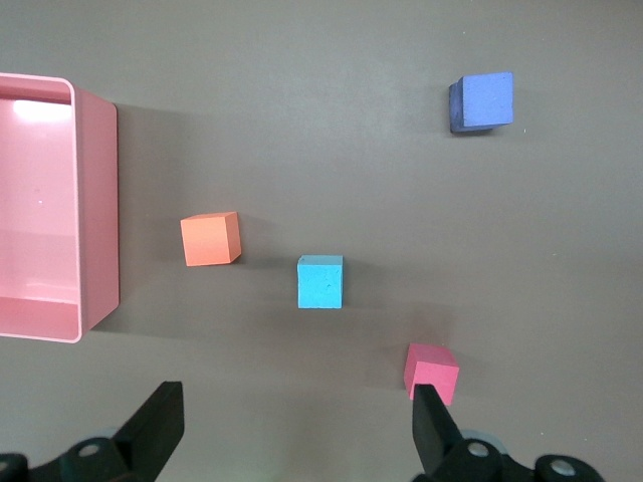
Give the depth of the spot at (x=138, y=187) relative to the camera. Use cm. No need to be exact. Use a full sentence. The camera sees the spot at (x=138, y=187) at a depth of 56 centimetres.
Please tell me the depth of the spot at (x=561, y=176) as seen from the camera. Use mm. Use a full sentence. From the lens, the spot at (x=561, y=176) is about 532 millimetres away.
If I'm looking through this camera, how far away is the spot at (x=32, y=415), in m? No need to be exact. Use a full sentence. The range from the camera to the spot at (x=32, y=415) is 0.64 metres.
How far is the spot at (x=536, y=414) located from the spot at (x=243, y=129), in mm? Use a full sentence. The actual distance between the spot at (x=536, y=414) and the spot at (x=243, y=129) is close to 614 millimetres.
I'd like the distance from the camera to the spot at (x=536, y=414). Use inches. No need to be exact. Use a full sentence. Seen from the camera, the spot at (x=536, y=414) lies at a depth of 24 inches.
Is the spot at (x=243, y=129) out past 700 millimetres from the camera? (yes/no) No.
